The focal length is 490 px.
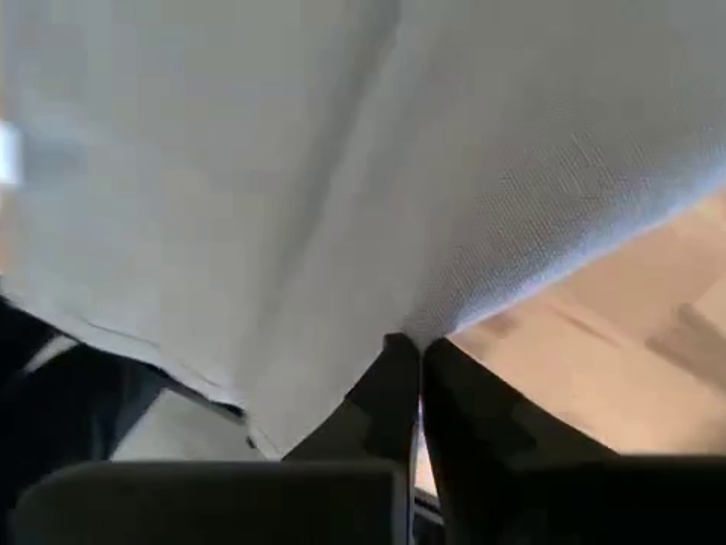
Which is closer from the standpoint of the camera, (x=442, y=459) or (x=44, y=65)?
(x=442, y=459)

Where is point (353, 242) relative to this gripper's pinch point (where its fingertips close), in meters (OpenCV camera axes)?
(-0.017, -0.030, 0.081)

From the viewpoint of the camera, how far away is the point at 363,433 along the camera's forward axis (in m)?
0.063

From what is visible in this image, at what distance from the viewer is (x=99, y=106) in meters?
0.182

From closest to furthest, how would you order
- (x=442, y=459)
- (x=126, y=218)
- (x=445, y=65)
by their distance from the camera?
1. (x=442, y=459)
2. (x=445, y=65)
3. (x=126, y=218)

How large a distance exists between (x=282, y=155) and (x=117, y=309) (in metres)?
0.117

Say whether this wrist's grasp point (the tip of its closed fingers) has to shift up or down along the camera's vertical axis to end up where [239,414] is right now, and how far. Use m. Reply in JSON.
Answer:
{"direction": "down", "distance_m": 0.054}

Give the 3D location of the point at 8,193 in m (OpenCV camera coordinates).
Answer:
(-0.151, -0.034, 0.211)

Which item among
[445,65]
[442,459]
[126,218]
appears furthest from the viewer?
[126,218]

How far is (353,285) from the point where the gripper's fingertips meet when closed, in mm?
91

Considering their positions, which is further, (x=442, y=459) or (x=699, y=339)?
(x=699, y=339)

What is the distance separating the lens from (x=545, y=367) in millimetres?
209

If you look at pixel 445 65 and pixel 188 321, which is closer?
pixel 445 65

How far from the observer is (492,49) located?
14.1 centimetres

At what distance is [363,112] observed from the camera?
16.6 cm

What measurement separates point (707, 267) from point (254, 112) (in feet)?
0.558

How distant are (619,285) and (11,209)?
254 mm

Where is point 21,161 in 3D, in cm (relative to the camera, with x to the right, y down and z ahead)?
(-13.9, -4.5, 20.1)

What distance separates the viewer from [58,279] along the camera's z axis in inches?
9.02

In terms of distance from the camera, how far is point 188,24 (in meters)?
0.161

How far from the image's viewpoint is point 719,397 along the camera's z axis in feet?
0.654

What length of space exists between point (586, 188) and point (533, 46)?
5.1cm

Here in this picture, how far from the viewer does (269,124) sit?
174 mm

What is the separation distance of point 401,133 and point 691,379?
15.7 cm

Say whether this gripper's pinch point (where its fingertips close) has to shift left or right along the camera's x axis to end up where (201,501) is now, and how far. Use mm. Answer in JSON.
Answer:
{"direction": "left", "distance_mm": 25}

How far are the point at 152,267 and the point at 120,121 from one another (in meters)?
0.064

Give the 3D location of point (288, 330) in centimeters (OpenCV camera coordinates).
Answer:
(-3.3, 2.6, 22.0)
